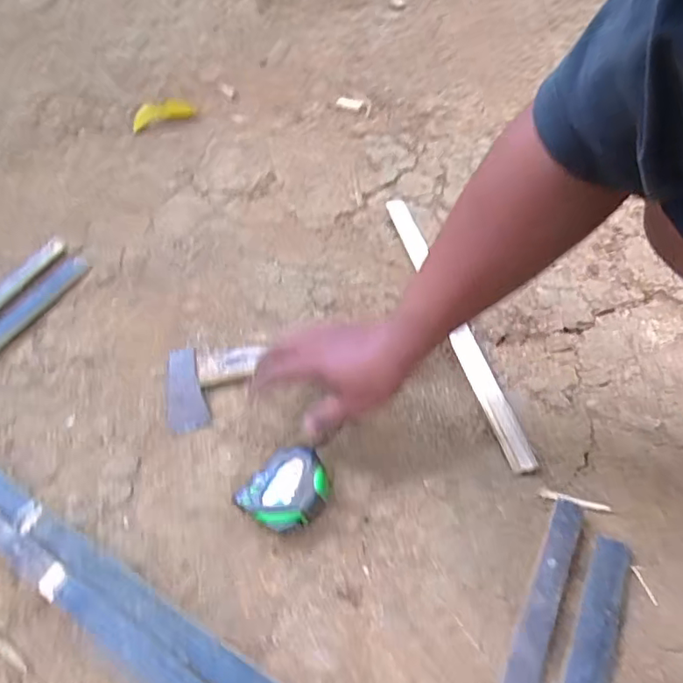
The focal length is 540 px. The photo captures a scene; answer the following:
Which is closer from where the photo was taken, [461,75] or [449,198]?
[449,198]

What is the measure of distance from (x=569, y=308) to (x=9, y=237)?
2.452 feet

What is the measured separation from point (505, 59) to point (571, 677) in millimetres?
1005

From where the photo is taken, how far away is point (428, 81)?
38.10 inches

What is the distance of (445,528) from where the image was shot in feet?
1.650

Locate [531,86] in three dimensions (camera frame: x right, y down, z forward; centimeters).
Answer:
(33.7, -45.3, 96.7)

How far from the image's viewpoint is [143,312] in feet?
2.180

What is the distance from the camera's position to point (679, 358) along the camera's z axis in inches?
24.57

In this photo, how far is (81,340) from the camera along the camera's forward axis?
650 millimetres

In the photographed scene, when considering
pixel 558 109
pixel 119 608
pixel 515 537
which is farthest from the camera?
pixel 515 537

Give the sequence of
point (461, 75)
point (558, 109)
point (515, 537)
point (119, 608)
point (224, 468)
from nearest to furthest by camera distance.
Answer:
1. point (558, 109)
2. point (119, 608)
3. point (515, 537)
4. point (224, 468)
5. point (461, 75)

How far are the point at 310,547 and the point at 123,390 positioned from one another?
27.7 centimetres

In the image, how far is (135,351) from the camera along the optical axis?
0.638 m

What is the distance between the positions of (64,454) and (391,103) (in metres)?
0.738

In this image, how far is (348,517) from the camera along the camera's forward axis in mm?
520

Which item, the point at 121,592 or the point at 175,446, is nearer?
the point at 121,592

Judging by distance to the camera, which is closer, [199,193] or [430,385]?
[430,385]

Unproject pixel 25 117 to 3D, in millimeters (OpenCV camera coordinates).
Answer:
(-515, -365, 888)

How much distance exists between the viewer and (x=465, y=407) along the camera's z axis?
603 mm

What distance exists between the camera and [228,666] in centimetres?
43.1

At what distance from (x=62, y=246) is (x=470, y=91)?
70.6 centimetres

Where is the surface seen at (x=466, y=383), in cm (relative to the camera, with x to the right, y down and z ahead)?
(14.0, 4.8, 61.1)

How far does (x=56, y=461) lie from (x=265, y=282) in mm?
308
